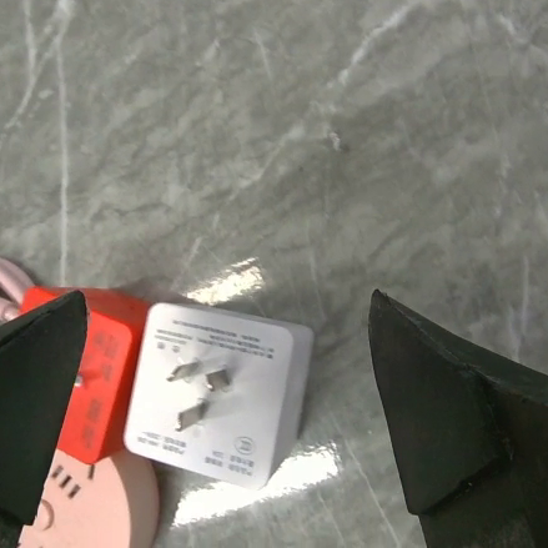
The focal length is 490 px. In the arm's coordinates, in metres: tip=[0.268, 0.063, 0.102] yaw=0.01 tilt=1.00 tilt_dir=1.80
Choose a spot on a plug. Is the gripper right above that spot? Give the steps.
Plug: at (220, 385)
Where the gripper would land: (295, 301)
Error right in the image ~ -0.011 m
Error up in the image ~ -0.028 m
Image right, in the arm's axes = (cos(yaw), sin(yaw)) = (cos(0.01), sin(0.01)) = (1.000, 0.010)
Image up, in the arm's axes = (-sin(yaw), cos(yaw)) = (-0.010, 1.000)
Move = error right * image right + error up * image up = -0.011 * (1.000, 0.010) + (-0.028) * (-0.010, 1.000) = (-0.011, -0.028) m
New position = tip + move = (0.268, 0.063) + (-0.011, -0.028) = (0.257, 0.035) m
Length of the move = sqrt((-0.011)**2 + (-0.028)**2) = 0.030 m
Lined up (within 0.02 m)? 0.030 >= 0.02, so no
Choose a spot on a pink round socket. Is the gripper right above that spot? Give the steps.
Pink round socket: at (97, 504)
Where the gripper would land: (295, 301)
Error right in the image ~ -0.087 m
Error up in the image ~ -0.094 m
Image right, in the arm's axes = (cos(yaw), sin(yaw)) = (cos(0.01), sin(0.01)) = (1.000, 0.010)
Image up, in the arm's axes = (-sin(yaw), cos(yaw)) = (-0.010, 1.000)
Move = error right * image right + error up * image up = -0.087 * (1.000, 0.010) + (-0.094) * (-0.010, 1.000) = (-0.086, -0.095) m
New position = tip + move = (0.268, 0.063) + (-0.086, -0.095) = (0.182, -0.032) m
Length of the move = sqrt((-0.086)**2 + (-0.095)**2) = 0.128 m
Lined up (within 0.02 m)? 0.128 >= 0.02, so no
